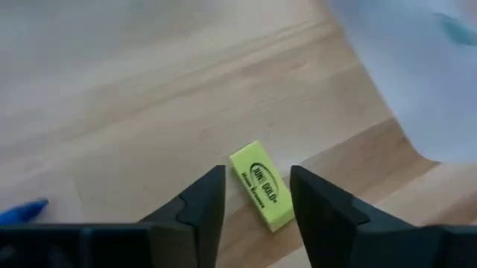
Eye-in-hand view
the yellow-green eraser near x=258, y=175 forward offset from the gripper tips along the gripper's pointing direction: 0.027 m
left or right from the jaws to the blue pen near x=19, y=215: left
